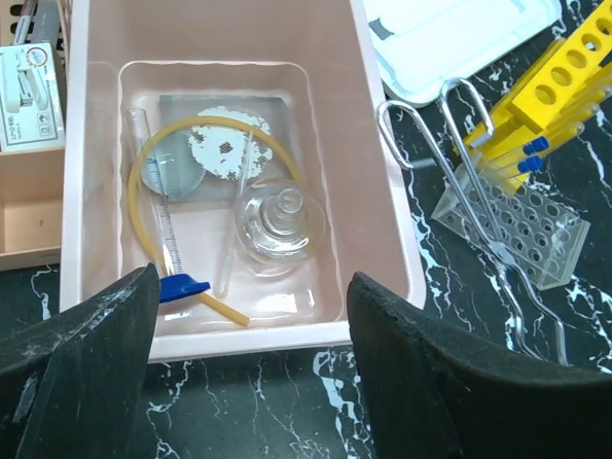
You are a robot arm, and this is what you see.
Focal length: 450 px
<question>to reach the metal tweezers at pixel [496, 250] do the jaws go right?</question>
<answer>yep</answer>
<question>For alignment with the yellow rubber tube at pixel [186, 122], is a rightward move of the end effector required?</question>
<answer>nope</answer>
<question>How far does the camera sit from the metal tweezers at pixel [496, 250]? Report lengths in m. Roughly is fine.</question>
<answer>0.44 m</answer>
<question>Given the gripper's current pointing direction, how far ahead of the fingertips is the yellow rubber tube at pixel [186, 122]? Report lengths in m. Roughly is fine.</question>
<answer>0.26 m</answer>
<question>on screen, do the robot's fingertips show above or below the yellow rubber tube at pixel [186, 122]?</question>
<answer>below</answer>
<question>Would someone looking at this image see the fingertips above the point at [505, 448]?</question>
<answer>yep</answer>
